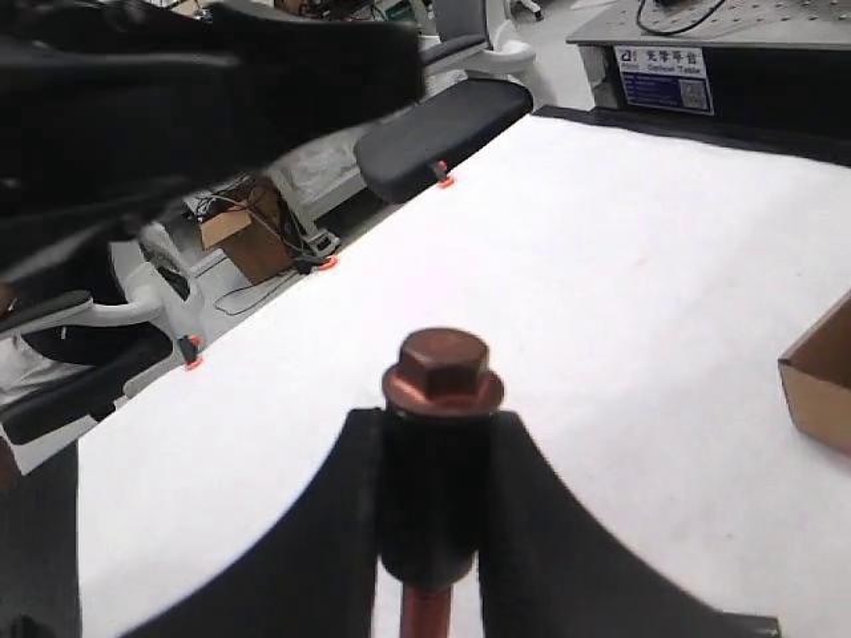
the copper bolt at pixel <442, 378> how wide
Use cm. 1.8 cm.
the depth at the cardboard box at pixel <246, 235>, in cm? 236.5 cm.
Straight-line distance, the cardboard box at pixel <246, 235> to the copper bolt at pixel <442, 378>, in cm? 237.2 cm.
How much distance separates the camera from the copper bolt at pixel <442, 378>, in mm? 103 mm.
